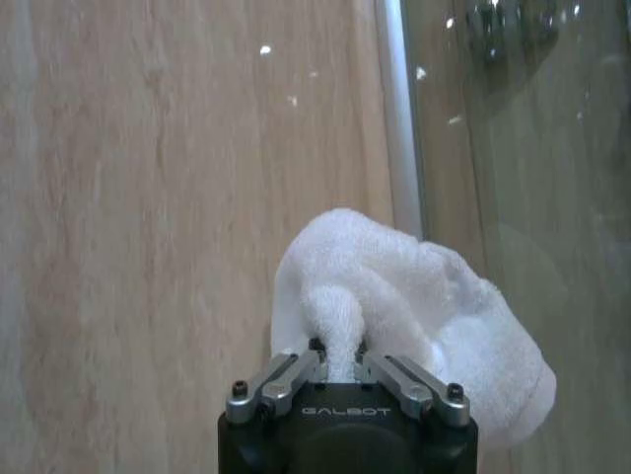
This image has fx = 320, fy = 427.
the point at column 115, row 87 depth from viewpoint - 206 mm
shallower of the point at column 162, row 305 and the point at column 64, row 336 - the point at column 64, row 336
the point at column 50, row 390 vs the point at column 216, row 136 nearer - the point at column 50, row 390
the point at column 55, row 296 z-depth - 174 mm
